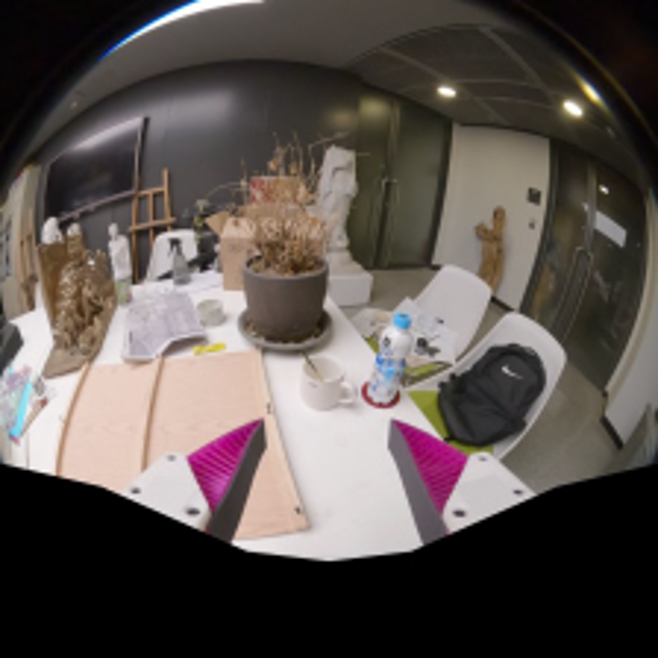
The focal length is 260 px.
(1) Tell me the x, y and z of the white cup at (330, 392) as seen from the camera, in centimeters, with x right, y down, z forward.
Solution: (0.0, 12.5, 48.6)
